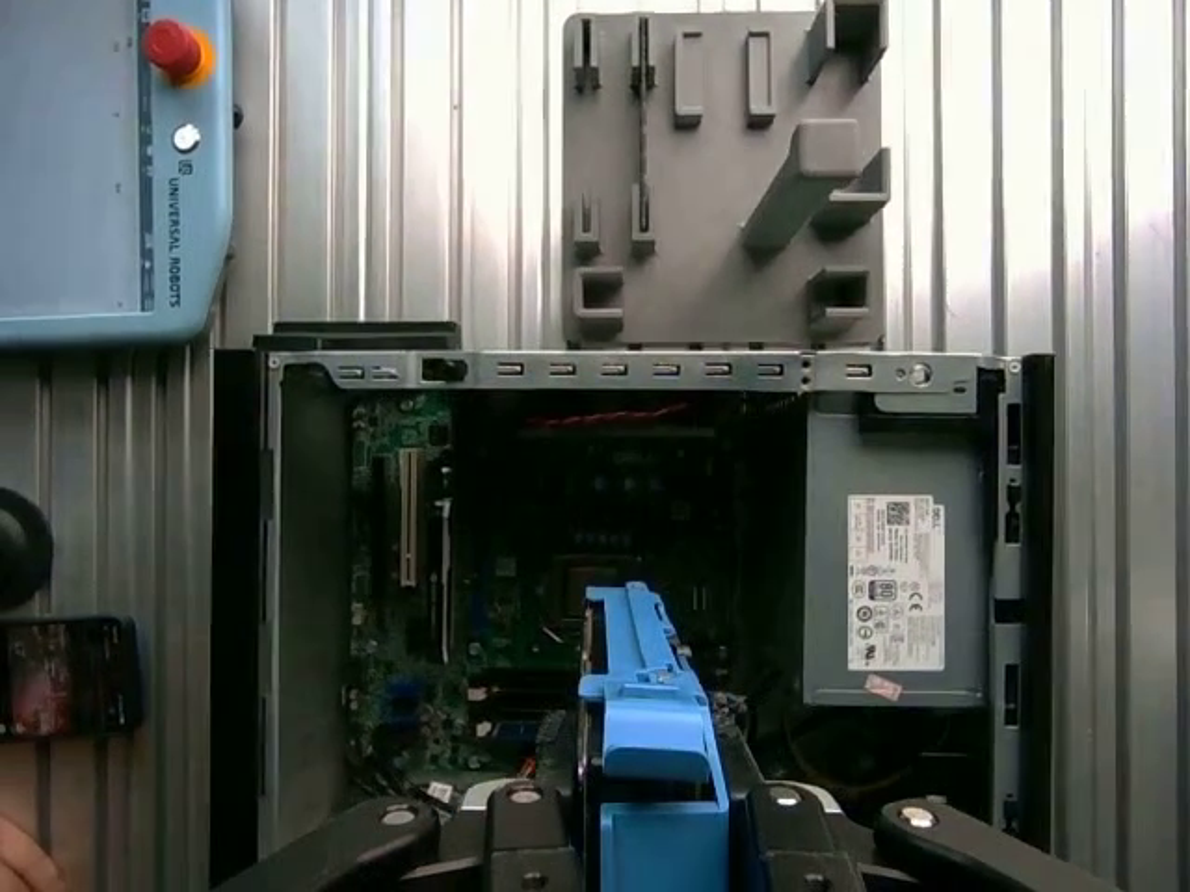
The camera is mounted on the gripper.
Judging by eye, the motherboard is 466 millimetres from the camera.
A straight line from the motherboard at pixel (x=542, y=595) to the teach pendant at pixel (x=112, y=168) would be 380 millimetres long.
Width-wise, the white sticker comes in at 43 millimetres.
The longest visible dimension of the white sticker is 77 millimetres.
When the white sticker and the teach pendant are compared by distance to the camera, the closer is the white sticker.
